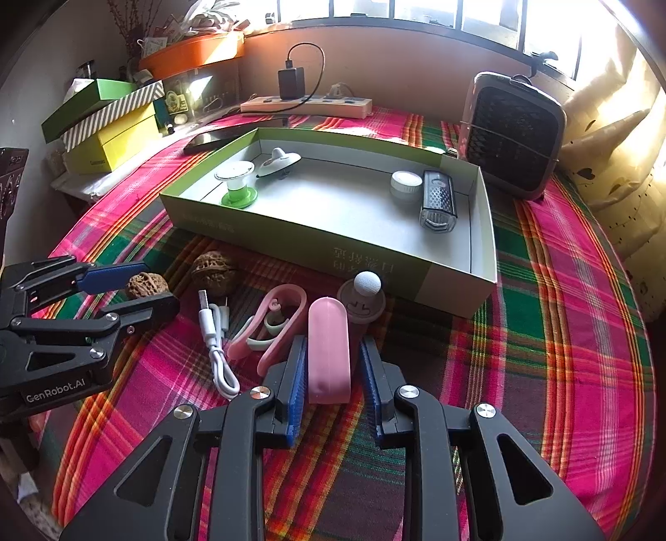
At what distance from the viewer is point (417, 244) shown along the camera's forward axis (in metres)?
0.175

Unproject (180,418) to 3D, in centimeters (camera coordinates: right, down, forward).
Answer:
(-4.5, 4.2, 5.9)

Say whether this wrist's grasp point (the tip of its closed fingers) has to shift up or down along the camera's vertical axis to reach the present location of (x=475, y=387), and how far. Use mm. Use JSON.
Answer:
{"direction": "down", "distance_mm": 21}

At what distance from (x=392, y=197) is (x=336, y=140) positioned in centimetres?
8.5

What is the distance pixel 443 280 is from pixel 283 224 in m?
0.090

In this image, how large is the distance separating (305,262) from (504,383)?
140mm

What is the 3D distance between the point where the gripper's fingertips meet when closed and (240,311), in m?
0.059

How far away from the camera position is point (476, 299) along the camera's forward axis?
12.3 centimetres

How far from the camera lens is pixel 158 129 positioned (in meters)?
0.458

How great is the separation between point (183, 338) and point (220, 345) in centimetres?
3.1

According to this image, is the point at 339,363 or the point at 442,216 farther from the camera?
the point at 442,216

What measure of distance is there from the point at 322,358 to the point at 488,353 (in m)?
0.097

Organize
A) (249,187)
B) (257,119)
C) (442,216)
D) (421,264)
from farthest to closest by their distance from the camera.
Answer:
(257,119)
(249,187)
(442,216)
(421,264)

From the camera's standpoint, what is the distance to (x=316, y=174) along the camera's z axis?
0.235 metres

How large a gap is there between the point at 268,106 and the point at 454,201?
1.346ft

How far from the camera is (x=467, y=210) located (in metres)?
0.201

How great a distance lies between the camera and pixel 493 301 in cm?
14.5

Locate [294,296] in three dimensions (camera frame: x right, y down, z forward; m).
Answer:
(-0.019, 0.009, 0.130)

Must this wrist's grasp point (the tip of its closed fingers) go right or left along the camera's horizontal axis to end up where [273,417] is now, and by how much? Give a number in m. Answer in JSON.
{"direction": "left", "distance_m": 0.019}

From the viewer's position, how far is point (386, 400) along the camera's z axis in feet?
0.232

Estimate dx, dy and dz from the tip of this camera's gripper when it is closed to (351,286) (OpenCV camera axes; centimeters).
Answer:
(1.0, -3.3, 0.5)

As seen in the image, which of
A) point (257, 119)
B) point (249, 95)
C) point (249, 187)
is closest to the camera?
point (249, 187)

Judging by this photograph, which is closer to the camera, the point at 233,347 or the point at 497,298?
the point at 233,347

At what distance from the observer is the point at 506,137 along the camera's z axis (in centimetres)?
18.7

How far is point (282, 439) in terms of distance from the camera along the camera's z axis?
0.063 meters

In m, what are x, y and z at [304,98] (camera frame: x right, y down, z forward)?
(-0.052, -0.351, 0.405)
